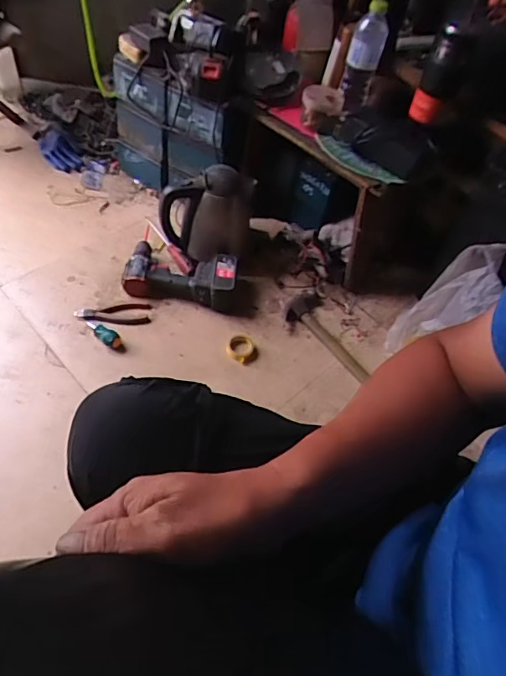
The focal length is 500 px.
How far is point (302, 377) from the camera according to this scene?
1.054 m

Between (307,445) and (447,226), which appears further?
(447,226)

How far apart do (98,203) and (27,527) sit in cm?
82.1

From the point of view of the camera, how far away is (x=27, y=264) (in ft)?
3.701

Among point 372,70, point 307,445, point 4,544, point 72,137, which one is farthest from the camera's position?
point 72,137

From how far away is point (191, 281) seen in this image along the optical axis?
1099 millimetres

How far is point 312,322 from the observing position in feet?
3.765

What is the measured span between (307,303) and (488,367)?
80.3 cm

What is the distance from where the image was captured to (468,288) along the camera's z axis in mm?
962

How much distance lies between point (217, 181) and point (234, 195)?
5.3 centimetres

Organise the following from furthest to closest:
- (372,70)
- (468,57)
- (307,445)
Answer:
(372,70)
(468,57)
(307,445)

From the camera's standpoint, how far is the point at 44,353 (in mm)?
1001

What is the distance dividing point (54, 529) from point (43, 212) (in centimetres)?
77.8

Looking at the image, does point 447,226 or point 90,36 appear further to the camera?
point 447,226

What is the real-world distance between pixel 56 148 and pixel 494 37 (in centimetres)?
110.0

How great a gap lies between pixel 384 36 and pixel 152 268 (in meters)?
0.711

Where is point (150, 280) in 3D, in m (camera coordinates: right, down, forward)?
(-0.224, -0.125, 1.091)

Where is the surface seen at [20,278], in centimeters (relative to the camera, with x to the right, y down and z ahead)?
(-51.4, -13.1, 110.5)

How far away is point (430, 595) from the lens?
346mm

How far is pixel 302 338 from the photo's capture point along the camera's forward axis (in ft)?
3.691

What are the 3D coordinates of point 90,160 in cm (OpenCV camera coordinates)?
(-45.3, -49.5, 139.6)

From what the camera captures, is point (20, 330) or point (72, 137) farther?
point (72, 137)

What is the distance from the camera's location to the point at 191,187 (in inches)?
41.65
